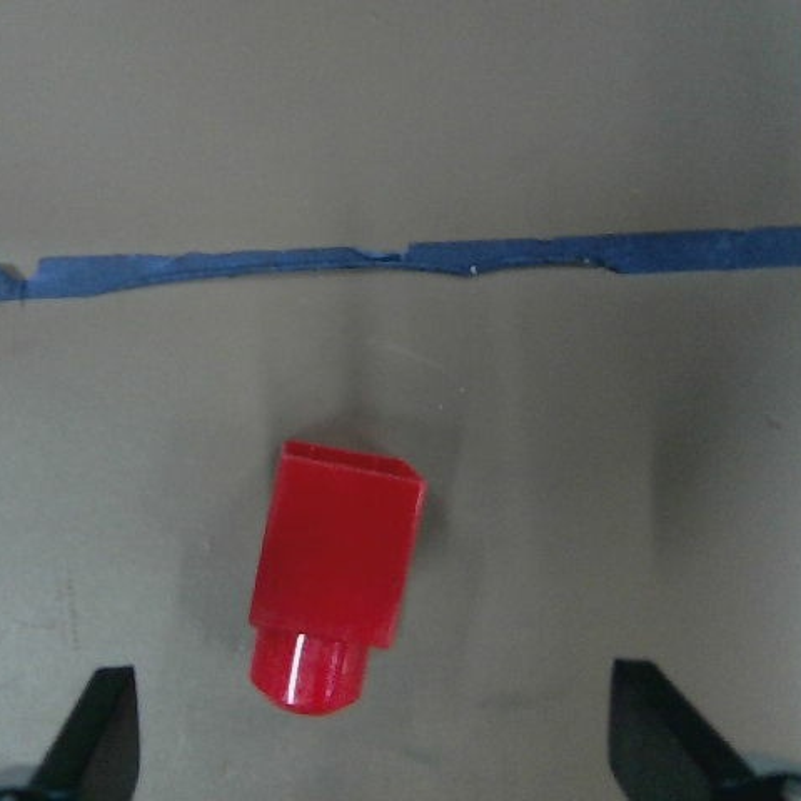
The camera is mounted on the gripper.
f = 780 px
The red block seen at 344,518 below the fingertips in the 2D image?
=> no
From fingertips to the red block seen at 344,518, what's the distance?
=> 1.3 in
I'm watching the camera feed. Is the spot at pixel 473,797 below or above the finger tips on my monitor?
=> below
